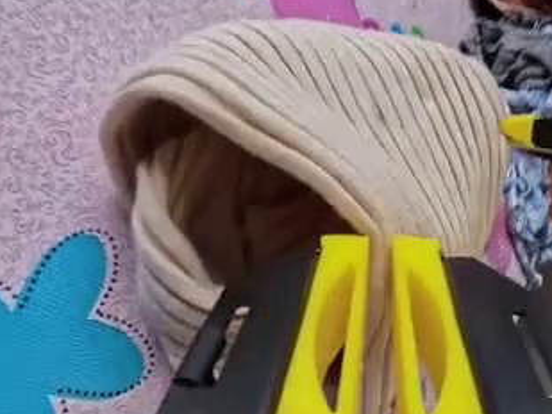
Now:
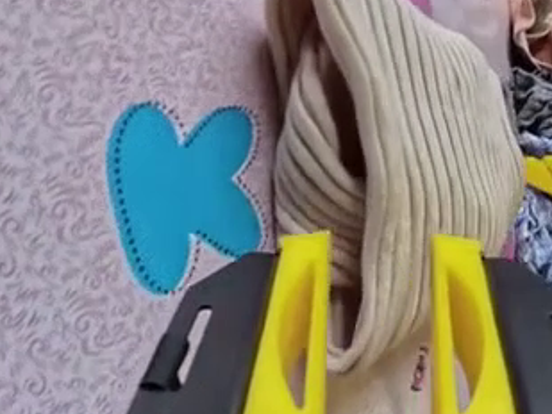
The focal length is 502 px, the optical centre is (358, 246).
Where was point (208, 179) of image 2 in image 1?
[58, 330]
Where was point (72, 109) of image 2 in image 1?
out of view
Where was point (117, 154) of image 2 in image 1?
out of view
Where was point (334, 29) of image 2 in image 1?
moved
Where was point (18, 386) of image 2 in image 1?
out of view
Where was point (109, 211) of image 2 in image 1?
out of view
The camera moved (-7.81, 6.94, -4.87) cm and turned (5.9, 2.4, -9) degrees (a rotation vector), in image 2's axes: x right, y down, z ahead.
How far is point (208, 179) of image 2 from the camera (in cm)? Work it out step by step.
Same point in image 1: (58, 330)
Lens distortion: too large to triangulate
Estimated depth ≈ 24.3 cm
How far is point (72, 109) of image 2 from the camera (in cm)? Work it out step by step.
Same point in image 1: out of view, so can't triangulate
Estimated depth ≈ 17.2 cm
